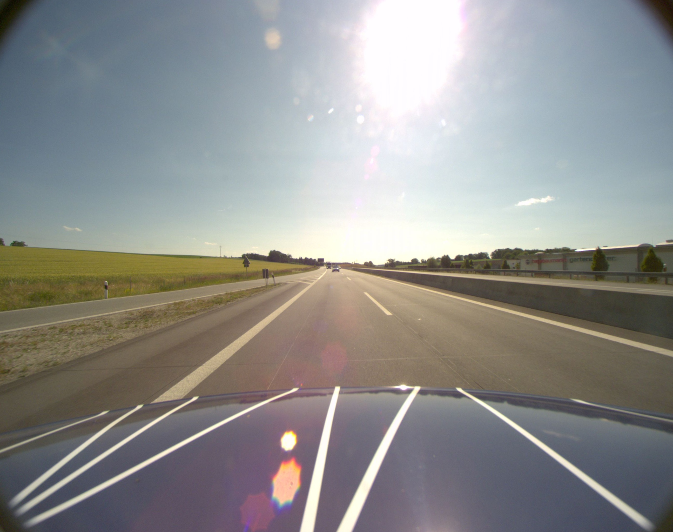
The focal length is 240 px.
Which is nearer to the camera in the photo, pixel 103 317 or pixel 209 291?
pixel 103 317

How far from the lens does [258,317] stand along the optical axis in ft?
26.6

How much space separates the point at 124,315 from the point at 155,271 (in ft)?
138

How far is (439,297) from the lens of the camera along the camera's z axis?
11.3 m

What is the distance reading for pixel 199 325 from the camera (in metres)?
7.06

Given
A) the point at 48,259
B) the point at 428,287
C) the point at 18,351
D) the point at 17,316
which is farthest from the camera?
the point at 48,259

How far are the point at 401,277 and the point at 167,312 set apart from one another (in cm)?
1887

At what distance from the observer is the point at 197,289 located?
19692 millimetres

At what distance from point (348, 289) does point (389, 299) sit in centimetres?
516

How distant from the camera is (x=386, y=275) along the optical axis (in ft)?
96.8

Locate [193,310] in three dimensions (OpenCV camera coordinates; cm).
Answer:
(-585, 169, 960)

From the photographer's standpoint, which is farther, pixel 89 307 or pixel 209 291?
pixel 209 291

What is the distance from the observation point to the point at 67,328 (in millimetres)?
6846

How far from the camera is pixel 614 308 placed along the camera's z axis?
17.7 feet

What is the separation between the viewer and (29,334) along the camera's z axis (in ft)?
20.3

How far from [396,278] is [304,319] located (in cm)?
1816

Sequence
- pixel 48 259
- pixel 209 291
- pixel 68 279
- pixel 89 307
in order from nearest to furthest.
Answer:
1. pixel 89 307
2. pixel 209 291
3. pixel 68 279
4. pixel 48 259

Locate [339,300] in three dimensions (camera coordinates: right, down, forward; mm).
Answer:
(71, 1502, 11318)

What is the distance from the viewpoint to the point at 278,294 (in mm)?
14605

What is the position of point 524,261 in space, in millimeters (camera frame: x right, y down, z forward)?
(61889, -2331, 78526)

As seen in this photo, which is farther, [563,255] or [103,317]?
[563,255]

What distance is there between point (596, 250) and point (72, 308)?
245 ft

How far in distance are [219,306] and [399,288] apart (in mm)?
10987
